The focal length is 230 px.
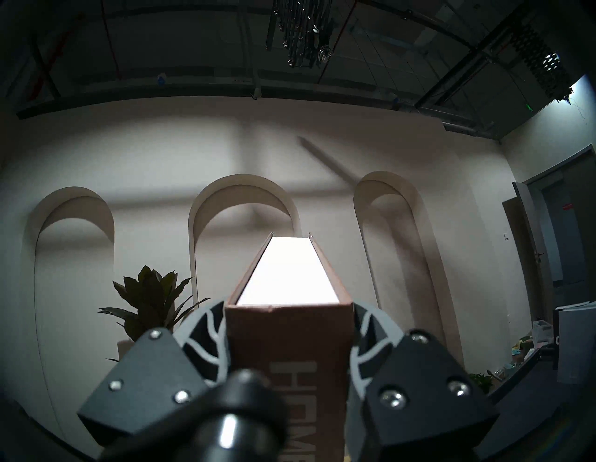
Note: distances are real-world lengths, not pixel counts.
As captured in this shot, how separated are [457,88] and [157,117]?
407.8cm

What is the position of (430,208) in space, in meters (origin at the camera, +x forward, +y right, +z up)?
(2.084, 1.343, 0.197)

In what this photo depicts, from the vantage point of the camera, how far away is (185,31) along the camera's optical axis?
262.7cm

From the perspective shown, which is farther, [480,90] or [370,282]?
[480,90]

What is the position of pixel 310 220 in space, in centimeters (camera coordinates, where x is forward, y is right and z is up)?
(173.8, 14.0, 7.1)

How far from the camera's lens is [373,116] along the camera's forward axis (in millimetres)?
2275

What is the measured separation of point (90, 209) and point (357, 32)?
4.198m

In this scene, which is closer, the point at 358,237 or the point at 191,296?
the point at 191,296

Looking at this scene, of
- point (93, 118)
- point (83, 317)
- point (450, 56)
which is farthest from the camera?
point (450, 56)

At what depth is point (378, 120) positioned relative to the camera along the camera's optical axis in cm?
227.6

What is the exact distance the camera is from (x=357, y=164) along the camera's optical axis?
79.54 inches

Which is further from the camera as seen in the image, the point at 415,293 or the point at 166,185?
the point at 415,293

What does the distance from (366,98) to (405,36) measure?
7.668 ft

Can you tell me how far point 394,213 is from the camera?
220.3 centimetres

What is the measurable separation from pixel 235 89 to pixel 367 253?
1911mm

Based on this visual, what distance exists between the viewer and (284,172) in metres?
1.811

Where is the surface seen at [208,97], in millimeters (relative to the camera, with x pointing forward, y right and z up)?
(1847, -726, 1147)

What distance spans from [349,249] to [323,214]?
342mm

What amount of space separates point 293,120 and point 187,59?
2522 millimetres

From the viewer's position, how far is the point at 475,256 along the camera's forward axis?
2.055 metres

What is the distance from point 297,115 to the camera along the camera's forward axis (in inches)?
79.57

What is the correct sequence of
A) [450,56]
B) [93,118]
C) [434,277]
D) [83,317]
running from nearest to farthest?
[83,317] → [93,118] → [434,277] → [450,56]

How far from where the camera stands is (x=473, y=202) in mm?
2286
